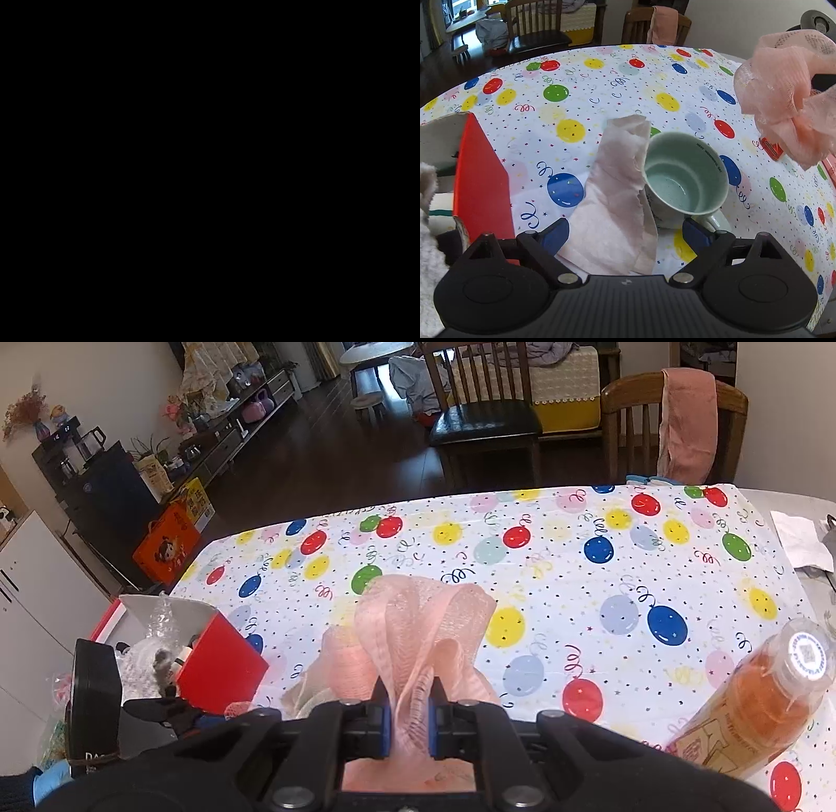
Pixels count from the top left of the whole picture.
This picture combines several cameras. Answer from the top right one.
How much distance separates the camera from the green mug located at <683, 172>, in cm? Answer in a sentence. The estimated depth of the green mug located at <683, 172> from the camera is 21.9 cm.
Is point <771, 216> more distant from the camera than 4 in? yes
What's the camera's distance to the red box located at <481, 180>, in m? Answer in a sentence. In this image, the depth of the red box located at <481, 180> is roughly 0.126 m.
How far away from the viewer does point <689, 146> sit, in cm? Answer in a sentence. From the viewpoint of this photo, point <689, 146> is 19.6 cm away.
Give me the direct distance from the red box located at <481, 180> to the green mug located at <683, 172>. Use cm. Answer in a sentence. The Euclidean distance from the red box located at <481, 180> to the green mug located at <683, 172> measures 20.3 cm.
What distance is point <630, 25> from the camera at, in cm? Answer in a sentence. Point <630, 25> sits 73.4 cm from the camera.
